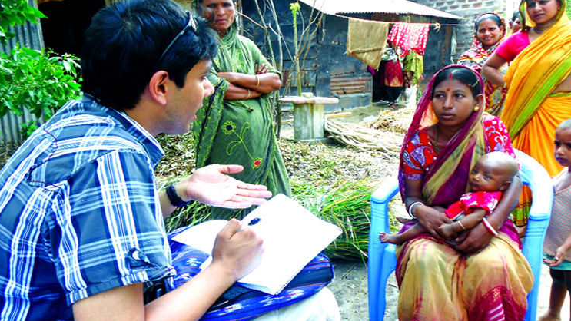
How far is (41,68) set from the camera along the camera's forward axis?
8.42ft

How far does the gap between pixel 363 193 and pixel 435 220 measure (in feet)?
4.52

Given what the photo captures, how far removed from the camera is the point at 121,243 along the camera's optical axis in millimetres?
838

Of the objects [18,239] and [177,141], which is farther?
[177,141]

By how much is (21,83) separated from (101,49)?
2143mm

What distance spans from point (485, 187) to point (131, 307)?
5.23 ft

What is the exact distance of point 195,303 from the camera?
992 mm

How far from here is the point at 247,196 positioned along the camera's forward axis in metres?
1.39

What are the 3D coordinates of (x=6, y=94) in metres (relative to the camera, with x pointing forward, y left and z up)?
(2.53, 1.82, 0.43)

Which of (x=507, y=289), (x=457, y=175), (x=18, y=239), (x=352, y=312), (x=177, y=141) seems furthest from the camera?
(x=177, y=141)

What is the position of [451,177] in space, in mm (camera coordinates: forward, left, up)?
(1937, -829, -86)

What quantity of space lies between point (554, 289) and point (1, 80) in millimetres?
3453

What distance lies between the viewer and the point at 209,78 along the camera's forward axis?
2388 millimetres

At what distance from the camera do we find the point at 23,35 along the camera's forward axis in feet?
16.3

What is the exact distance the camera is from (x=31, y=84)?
2639 millimetres

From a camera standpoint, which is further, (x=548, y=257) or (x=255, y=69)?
(x=255, y=69)

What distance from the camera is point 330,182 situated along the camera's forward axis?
4611 millimetres

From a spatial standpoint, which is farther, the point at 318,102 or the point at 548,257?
the point at 318,102

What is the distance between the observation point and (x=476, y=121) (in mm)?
1944

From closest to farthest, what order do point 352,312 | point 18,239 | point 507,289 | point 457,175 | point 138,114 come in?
point 18,239 → point 138,114 → point 507,289 → point 457,175 → point 352,312

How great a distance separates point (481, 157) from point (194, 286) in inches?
58.4

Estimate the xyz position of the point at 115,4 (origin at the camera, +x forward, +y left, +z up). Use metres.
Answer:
(1.04, 0.46, 0.42)

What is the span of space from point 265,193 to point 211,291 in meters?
0.44
